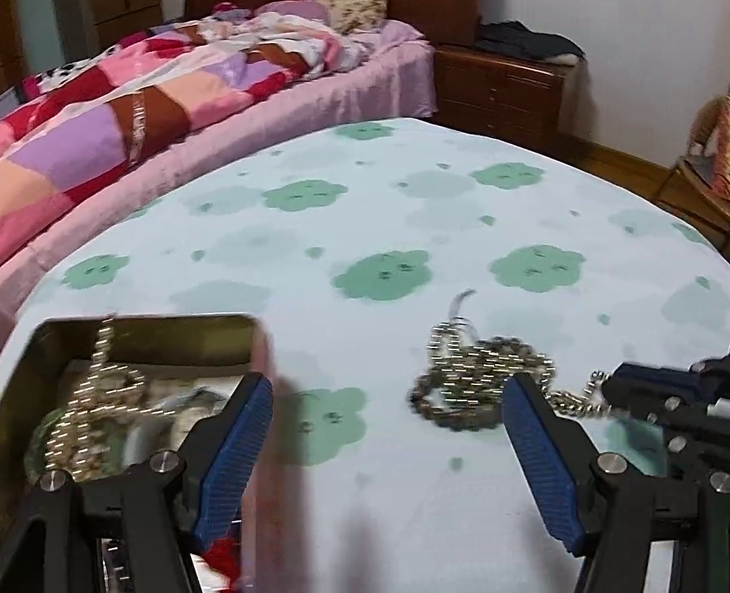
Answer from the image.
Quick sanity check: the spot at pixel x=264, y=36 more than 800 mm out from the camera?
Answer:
yep
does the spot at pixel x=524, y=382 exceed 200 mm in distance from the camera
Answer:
nope
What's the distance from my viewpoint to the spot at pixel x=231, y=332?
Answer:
about 201 mm
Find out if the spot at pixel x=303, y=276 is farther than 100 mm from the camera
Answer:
yep
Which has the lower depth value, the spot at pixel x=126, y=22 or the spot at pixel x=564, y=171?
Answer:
the spot at pixel x=564, y=171
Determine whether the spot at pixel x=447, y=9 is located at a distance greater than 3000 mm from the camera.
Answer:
nope
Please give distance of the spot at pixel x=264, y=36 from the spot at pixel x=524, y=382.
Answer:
about 1461 mm
